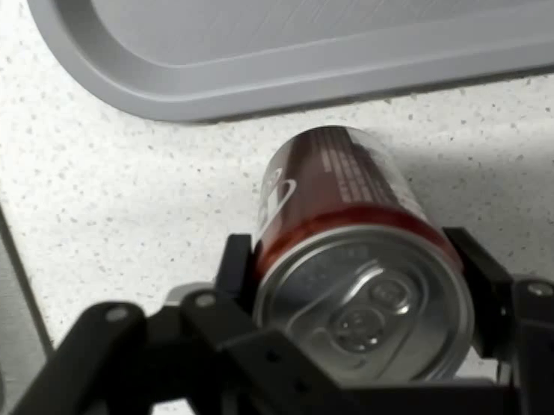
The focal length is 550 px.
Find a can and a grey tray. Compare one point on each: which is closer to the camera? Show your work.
Can: pixel (364, 291), depth ~ 13.6 cm
Grey tray: pixel (201, 27), depth ~ 22.4 cm
Comparison: 13.6 < 22.4
Closer: can
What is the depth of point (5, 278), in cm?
29.0
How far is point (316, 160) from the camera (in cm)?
17.4
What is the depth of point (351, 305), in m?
0.137
